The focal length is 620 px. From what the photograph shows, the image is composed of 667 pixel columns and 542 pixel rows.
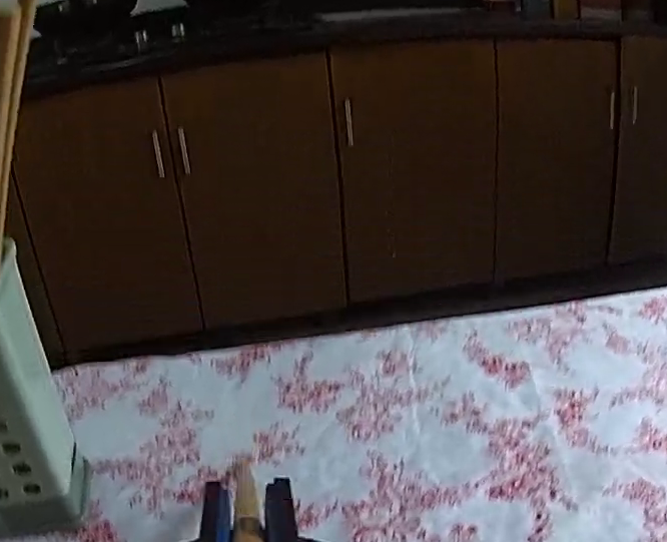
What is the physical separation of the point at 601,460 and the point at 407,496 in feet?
0.377

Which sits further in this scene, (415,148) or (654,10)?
(654,10)

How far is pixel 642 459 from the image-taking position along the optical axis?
0.307m

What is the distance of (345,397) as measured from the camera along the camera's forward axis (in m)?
0.375

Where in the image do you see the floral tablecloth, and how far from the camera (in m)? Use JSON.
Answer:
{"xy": [651, 459], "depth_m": 0.307}

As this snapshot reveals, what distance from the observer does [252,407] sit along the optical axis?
0.369m

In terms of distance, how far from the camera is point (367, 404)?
36.8 cm

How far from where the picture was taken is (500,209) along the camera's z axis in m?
1.583

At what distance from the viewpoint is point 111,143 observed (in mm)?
1305

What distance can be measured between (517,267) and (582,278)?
0.279m

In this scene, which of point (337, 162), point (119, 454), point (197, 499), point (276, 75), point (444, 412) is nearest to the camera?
point (197, 499)

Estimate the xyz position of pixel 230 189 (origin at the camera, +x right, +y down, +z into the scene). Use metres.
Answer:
(-0.235, -0.191, 1.417)

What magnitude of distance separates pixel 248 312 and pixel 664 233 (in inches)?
50.75

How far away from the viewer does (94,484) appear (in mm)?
309

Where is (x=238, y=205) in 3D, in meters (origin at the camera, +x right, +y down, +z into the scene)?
(-0.220, -0.155, 1.436)

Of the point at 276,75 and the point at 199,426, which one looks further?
the point at 276,75

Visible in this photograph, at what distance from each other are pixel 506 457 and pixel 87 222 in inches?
49.79

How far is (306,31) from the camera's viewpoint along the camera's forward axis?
4.375 feet
